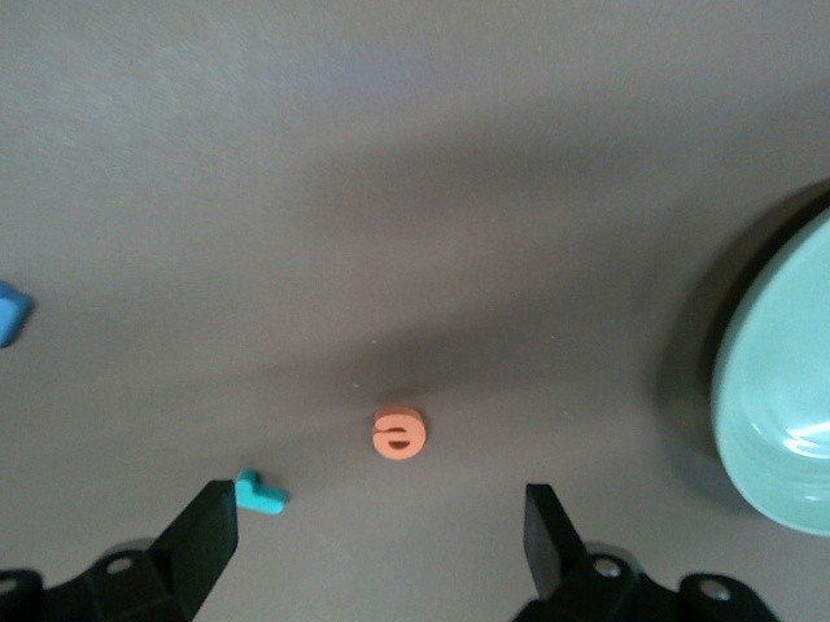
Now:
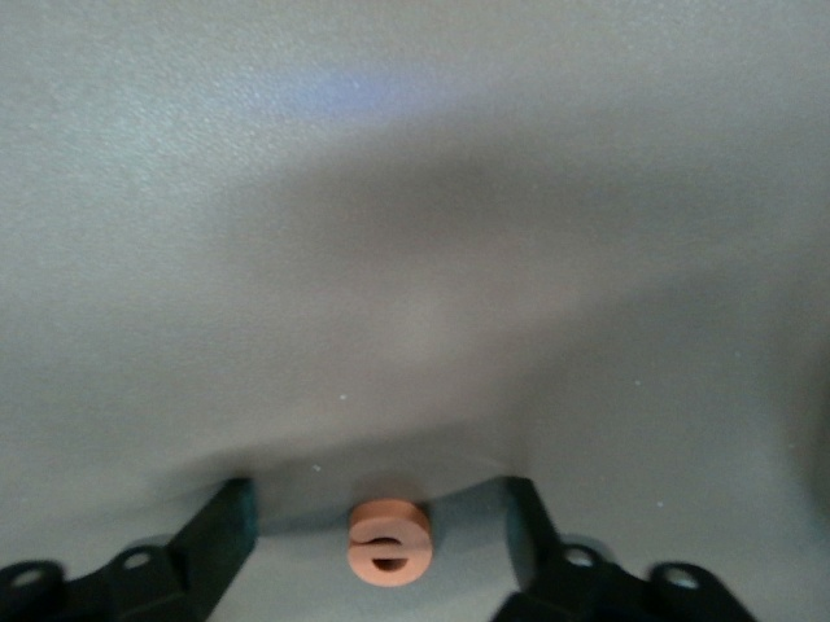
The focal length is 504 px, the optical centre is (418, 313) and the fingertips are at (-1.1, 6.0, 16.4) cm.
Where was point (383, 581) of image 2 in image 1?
[393, 455]
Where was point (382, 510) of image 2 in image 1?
[397, 411]
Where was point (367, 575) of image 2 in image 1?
[383, 451]
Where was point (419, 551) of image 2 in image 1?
[418, 437]
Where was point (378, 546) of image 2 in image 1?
[392, 433]
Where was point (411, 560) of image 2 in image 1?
[412, 442]
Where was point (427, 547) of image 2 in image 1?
[423, 435]
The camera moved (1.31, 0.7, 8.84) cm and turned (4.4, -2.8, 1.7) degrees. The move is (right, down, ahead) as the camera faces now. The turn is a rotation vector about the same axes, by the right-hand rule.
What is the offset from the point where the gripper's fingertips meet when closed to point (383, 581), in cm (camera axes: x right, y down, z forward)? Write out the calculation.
In image 1: (393, 455)
Lens distortion: small
With the camera's turn undone = (393, 455) rotated by (-4.4, 2.8, -1.7) degrees = (422, 498)
Shift in y = 498 - 581 = -83 px
Pixels from centre = 498 - 313 = 185 px
Depth = (focal length * move down - pixels from centre * move ahead) / shift = (504 * 0.7 - 185 * 8.84) / (-83) = (352.8 - 1635.4) / (-83) = -1282.6 / (-83) = 15.5 cm
Right of the camera = (x - centre x) * depth / focal length = (383 - 418) * 15.5 / 504 = -1.1 cm
Down from the camera = (y - centre y) * depth / focal length = (581 - 313) * 15.5 / 504 = 8.2 cm
Offset = (right, down, depth) - fingertips = (-1.1, 8.2, 15.5) - (-1.1, 6.0, 16.4) = (0.0, 2.2, -0.9) cm
Between the fingers? no
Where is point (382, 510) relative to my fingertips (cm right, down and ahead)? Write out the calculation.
In image 1: (397, 411)
Lens distortion: small
With the camera's turn undone = (397, 411) rotated by (-4.4, 2.8, -1.7) degrees = (425, 452)
Shift in y = 452 - 510 = -58 px
Pixels from centre = 452 - 313 = 139 px
Depth = (focal length * move down - pixels from centre * move ahead) / shift = (504 * 0.7 - 139 * 8.84) / (-58) = (352.8 - 1228.76) / (-58) = -875.96 / (-58) = 15.1 cm
Right of the camera = (x - centre x) * depth / focal length = (382 - 418) * 15.1 / 504 = -1.1 cm
Down from the camera = (y - centre y) * depth / focal length = (510 - 313) * 15.1 / 504 = 5.9 cm
Offset = (right, down, depth) - fingertips = (-1.1, 5.9, 15.1) - (-1.1, 6.0, 16.4) = (0.0, -0.1, -1.3) cm
Between the fingers? yes
